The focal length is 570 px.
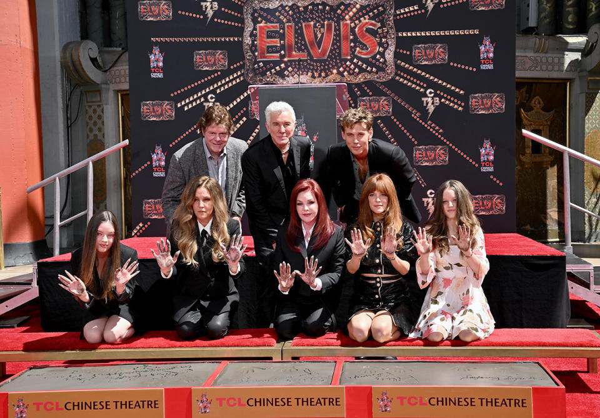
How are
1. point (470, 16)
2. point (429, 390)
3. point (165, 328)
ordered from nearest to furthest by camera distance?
point (429, 390) → point (165, 328) → point (470, 16)

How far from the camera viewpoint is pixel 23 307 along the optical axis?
194 inches

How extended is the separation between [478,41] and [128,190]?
5.53m

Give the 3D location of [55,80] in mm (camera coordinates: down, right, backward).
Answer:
(-1807, -3425, -8008)

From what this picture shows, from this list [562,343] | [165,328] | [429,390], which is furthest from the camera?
[165,328]

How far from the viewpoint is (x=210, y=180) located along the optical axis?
3.35 m

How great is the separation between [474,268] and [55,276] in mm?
2726

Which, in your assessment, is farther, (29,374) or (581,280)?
(581,280)

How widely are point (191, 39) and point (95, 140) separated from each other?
139 inches

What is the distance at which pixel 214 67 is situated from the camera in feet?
18.3

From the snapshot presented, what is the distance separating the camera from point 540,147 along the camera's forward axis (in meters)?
8.68

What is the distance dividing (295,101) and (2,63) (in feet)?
13.5

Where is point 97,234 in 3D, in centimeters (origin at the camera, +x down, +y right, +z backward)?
(14, -113, -319)

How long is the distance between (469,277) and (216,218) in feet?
4.90

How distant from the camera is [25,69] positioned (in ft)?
24.2

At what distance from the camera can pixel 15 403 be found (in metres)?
2.57

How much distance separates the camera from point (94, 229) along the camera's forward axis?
3.20 m

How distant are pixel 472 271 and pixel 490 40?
3.01 metres

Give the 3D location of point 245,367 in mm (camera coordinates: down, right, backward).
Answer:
(792, -274, -2859)

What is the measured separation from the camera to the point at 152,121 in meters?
5.64

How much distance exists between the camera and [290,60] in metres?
5.50

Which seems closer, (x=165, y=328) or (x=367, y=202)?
(x=367, y=202)
